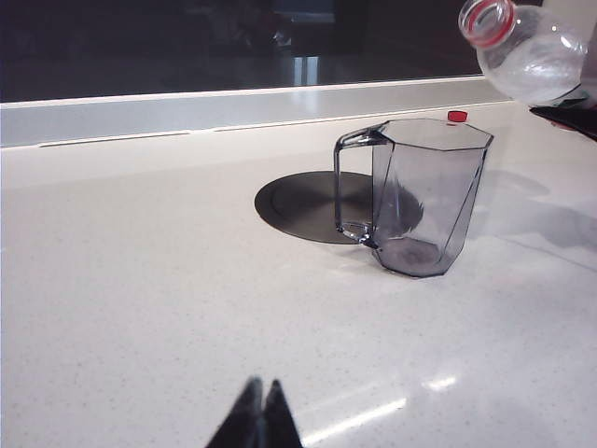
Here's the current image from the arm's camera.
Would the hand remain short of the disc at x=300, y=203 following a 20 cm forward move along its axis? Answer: yes
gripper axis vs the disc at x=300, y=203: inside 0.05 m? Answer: no
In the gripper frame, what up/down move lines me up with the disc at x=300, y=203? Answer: down: 10.9 cm
